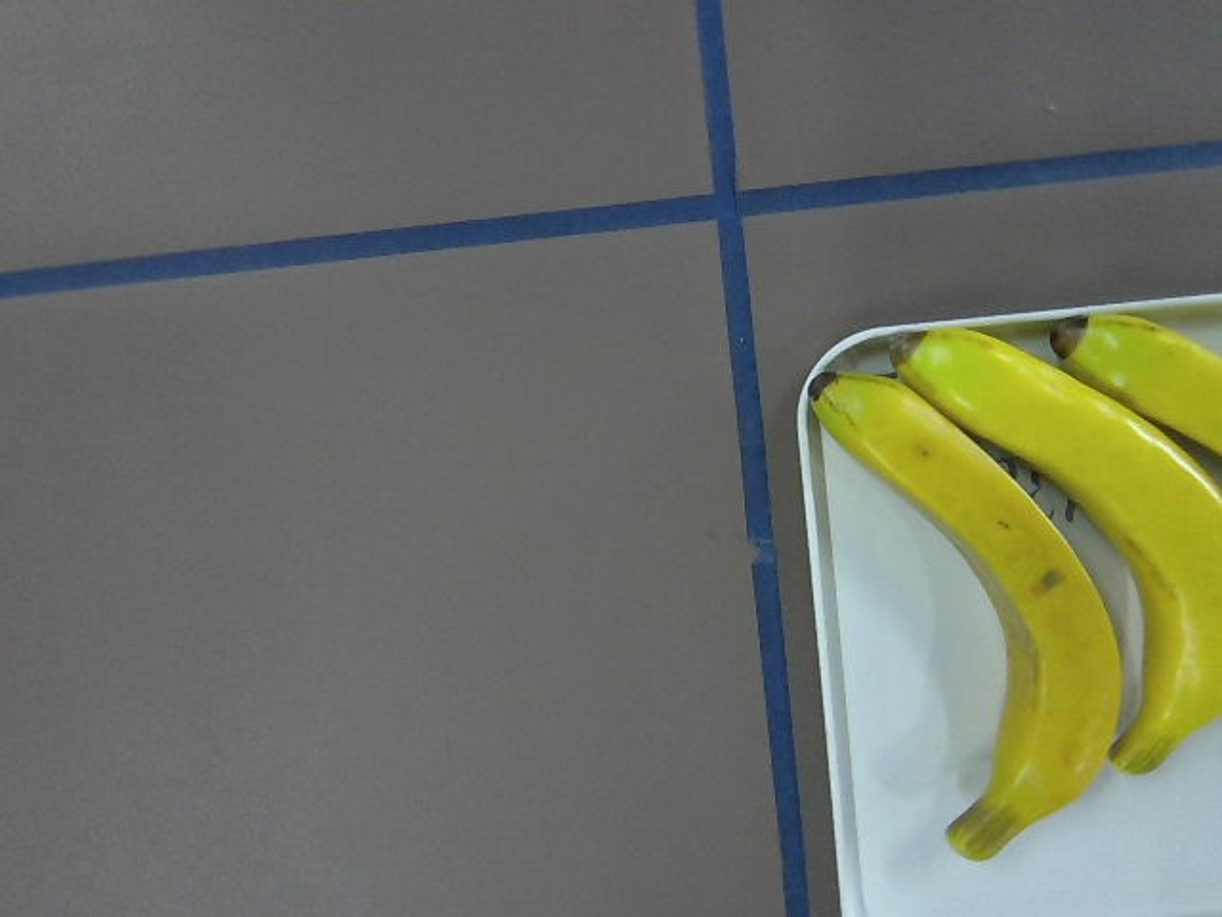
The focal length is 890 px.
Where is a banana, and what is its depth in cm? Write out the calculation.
Location: (1152, 501)
Edge pixels: (1011, 346), (1216, 715)
Size in the image = √((1216 - 1011)² + (715 - 346)²) = 422 px
Real size ≈ 16.0 cm
Distance = focal length × real size / size in the image = 890 × 16.0 / 422 = 33.7 cm
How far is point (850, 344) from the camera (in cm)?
33.7
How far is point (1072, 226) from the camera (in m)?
0.345
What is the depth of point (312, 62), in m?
0.338
